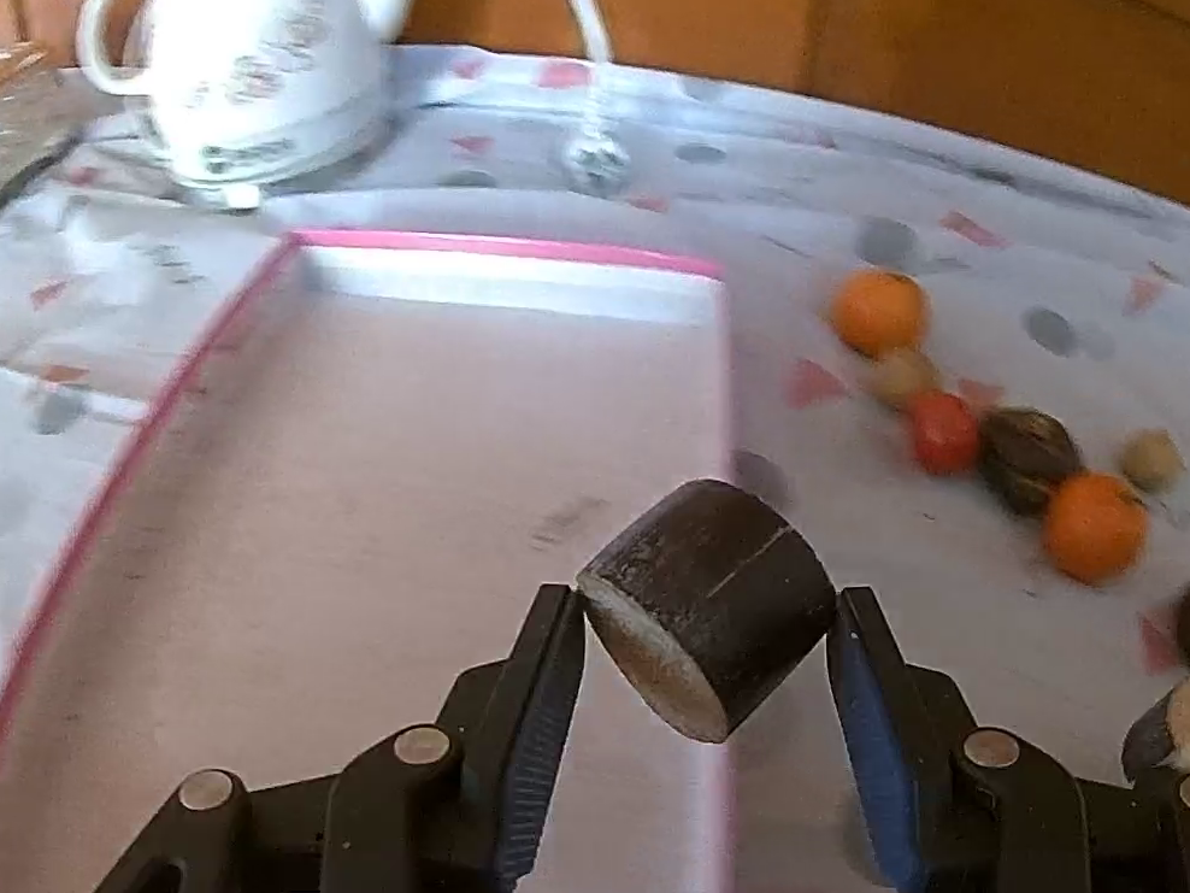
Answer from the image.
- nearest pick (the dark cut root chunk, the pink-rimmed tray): the dark cut root chunk
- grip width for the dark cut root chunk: 1.4 in
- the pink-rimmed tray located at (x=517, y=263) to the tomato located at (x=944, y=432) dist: 7.0 in
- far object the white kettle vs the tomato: the white kettle
